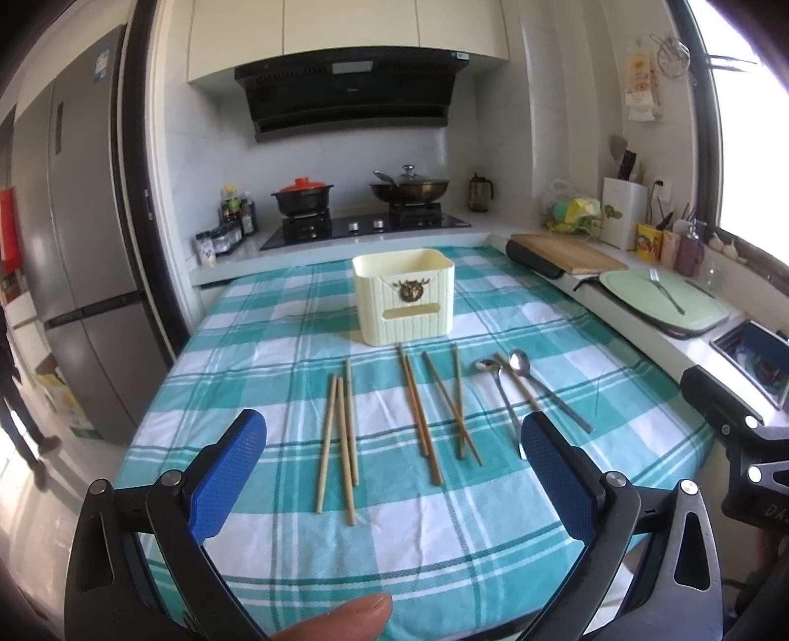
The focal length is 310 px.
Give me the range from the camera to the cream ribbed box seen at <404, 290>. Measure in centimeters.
Around 47.1 centimeters.

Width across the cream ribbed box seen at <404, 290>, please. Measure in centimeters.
About 15.7 centimeters, judging by the image.

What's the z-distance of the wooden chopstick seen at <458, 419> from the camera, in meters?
Its depth is about 0.351 meters.

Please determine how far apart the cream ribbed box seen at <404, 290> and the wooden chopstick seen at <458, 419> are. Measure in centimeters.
It comes to 21.6 centimeters.

